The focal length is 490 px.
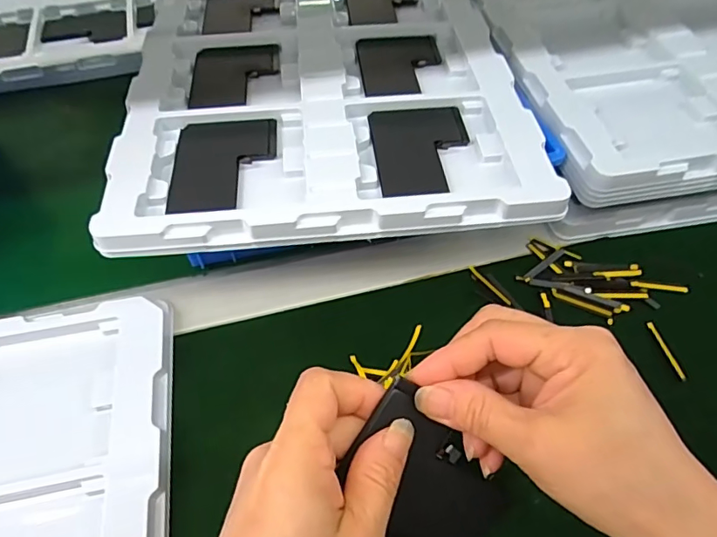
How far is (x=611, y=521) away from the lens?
17.9cm

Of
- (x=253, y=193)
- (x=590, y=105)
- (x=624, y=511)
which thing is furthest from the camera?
(x=590, y=105)

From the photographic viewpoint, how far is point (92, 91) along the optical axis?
1.634 ft

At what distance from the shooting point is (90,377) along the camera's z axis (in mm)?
301

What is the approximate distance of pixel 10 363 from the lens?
312mm

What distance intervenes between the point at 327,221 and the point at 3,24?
51.6 cm

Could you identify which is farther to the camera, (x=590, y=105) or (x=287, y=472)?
(x=590, y=105)

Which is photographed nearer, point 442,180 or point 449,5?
point 442,180

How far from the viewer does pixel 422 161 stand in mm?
323

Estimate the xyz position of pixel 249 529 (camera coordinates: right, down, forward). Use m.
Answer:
(-0.039, 0.093, 0.176)

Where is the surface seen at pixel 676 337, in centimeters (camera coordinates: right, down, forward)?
(20.6, 4.5, 32.0)

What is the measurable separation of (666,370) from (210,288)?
307 millimetres

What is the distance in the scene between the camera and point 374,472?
0.20 m

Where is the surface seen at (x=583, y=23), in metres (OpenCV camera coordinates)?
(0.209, -0.229, 0.460)

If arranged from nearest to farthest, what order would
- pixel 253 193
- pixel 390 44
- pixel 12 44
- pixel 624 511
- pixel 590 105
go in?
1. pixel 624 511
2. pixel 253 193
3. pixel 590 105
4. pixel 390 44
5. pixel 12 44

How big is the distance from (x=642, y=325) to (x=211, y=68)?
366mm

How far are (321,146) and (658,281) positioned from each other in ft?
0.83

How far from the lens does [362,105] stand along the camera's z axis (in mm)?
357

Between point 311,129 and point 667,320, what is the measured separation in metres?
0.27

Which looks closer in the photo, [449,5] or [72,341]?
[72,341]

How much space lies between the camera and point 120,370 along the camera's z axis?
11.83 inches

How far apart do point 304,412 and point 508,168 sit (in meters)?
0.20

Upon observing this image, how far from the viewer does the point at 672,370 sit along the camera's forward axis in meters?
0.31
